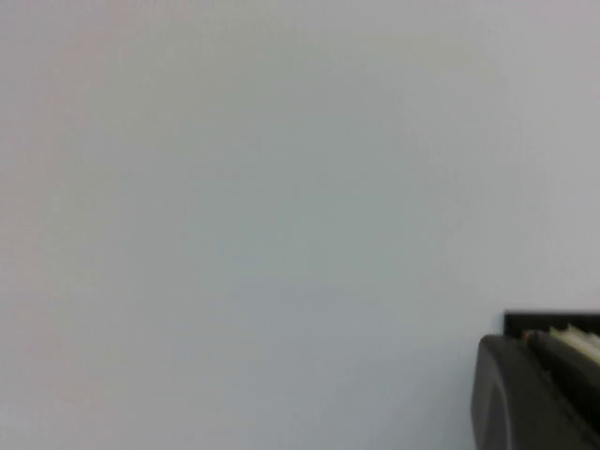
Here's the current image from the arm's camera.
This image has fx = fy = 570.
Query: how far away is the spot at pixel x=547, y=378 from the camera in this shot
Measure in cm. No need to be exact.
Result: 10 cm
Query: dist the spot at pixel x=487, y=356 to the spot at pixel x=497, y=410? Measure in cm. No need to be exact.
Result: 1 cm
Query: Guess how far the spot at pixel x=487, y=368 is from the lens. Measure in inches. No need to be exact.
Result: 4 in
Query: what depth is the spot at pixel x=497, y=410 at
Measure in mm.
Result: 101 mm
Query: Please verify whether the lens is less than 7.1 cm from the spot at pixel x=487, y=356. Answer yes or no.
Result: no
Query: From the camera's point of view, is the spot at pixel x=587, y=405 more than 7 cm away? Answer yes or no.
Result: yes
